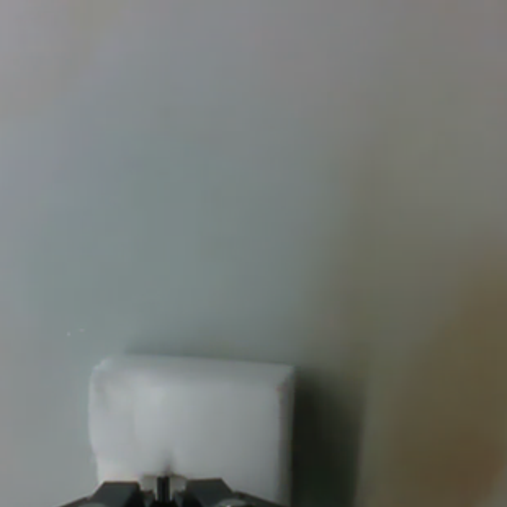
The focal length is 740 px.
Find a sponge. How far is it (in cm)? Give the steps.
Location: (190, 414)
Endpoints: (89, 420), (290, 435)
Apparent span = √((290 - 89)² + (435 - 420)²) = 202 px
True span ≈ 6.9 cm
Depth = focal length · true span / apparent span = 740 · 6.9 / 202 = 25.3 cm
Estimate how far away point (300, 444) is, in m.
0.265
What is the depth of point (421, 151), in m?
0.259
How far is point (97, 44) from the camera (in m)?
0.283
